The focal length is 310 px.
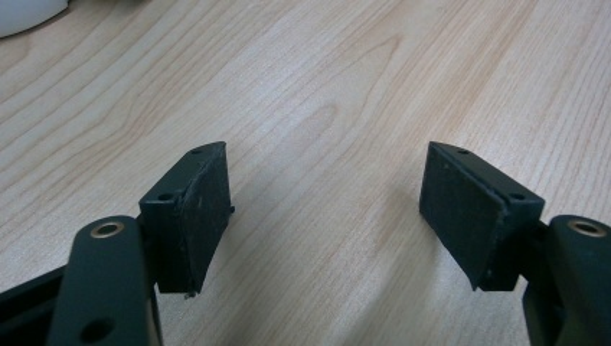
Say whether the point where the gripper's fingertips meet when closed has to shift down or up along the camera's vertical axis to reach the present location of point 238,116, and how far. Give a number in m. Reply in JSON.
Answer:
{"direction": "up", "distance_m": 0.024}

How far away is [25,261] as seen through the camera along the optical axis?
0.097 metres

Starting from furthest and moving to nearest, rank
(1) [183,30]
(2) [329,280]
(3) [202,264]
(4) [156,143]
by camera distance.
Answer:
(1) [183,30] → (4) [156,143] → (2) [329,280] → (3) [202,264]

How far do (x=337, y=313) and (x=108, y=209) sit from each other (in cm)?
8.2

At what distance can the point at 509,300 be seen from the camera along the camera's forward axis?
9.3 centimetres

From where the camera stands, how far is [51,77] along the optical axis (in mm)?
129

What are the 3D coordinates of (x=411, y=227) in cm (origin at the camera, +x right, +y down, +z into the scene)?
(3.5, 1.8, 10.3)

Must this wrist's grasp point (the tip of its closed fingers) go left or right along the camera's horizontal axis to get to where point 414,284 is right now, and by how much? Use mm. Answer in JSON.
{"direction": "right", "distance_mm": 23}

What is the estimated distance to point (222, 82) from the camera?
12.8 centimetres

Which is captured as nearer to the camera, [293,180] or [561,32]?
[293,180]

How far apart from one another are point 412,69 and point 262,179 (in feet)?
0.260

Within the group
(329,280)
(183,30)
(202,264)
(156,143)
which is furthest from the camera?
(183,30)

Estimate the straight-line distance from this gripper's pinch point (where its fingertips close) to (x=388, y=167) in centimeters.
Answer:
2.0

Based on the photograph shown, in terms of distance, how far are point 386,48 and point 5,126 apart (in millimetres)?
156

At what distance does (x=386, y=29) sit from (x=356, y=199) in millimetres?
85

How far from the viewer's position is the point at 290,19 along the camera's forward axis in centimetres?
14.5

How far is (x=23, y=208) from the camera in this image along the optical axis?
0.104m

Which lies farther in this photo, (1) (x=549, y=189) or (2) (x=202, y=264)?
(1) (x=549, y=189)

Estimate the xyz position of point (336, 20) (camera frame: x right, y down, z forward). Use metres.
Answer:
(0.014, -0.071, 0.145)

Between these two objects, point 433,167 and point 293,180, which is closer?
point 433,167

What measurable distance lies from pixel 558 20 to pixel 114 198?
0.673ft

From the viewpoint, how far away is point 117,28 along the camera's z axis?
14.1 centimetres

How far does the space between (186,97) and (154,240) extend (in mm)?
76

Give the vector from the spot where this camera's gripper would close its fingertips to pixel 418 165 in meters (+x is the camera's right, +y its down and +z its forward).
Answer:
(0.031, -0.005, 0.001)

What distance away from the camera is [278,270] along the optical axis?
9.6 cm

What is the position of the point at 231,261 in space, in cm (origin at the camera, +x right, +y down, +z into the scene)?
(-2.3, 2.8, 9.7)

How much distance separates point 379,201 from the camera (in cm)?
10.7
